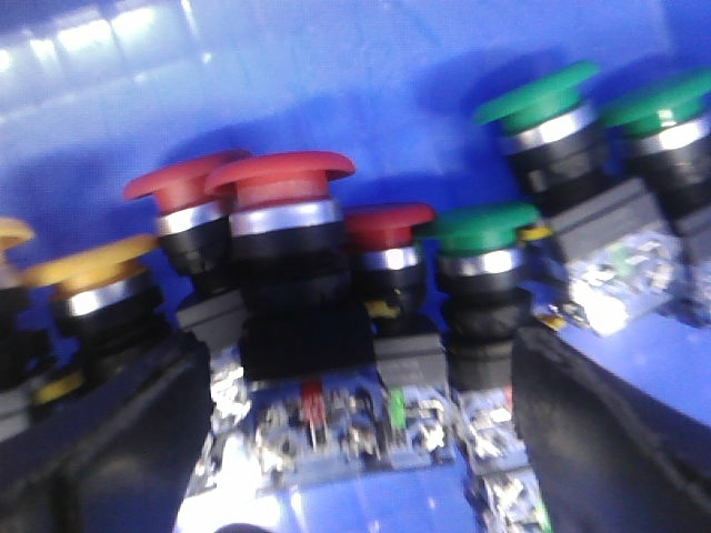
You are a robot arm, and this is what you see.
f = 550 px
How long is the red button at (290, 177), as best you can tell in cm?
3.7 centimetres
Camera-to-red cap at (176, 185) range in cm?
14.4 centimetres
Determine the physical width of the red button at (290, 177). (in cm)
1.2 centimetres
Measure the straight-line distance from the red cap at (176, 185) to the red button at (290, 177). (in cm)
3.5 centimetres
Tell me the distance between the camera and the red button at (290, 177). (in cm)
12.9 centimetres
